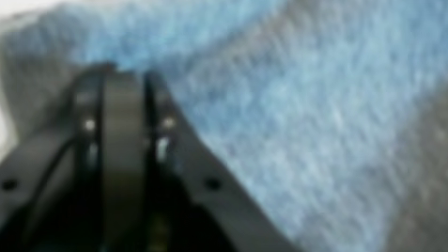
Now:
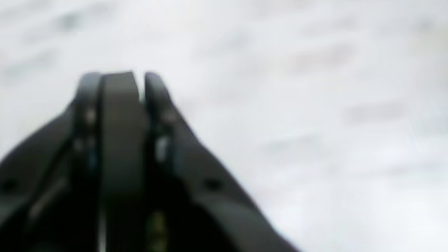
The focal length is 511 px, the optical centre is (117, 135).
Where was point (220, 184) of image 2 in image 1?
on the gripper
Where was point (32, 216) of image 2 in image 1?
on the gripper
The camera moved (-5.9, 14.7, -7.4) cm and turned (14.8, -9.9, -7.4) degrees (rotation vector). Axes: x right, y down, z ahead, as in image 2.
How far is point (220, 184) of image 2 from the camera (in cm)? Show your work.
In image 1: it moves with the camera, so can't triangulate
Depth ≈ 8.9 cm
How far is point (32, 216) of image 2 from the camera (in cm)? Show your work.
In image 1: it moves with the camera, so can't triangulate
Depth ≈ 8.3 cm
